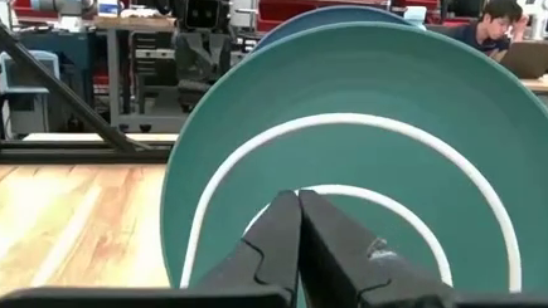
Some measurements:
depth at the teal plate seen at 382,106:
23 cm
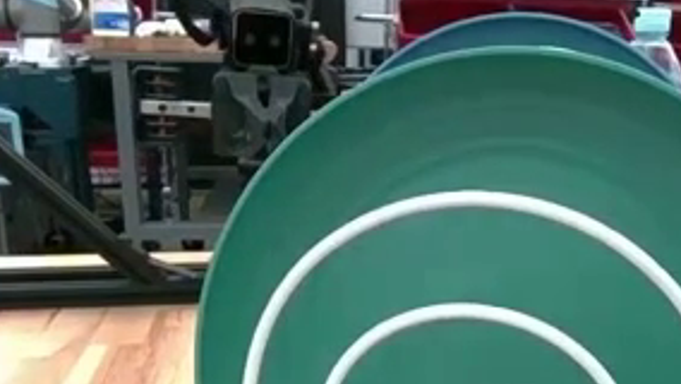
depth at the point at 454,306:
26 cm
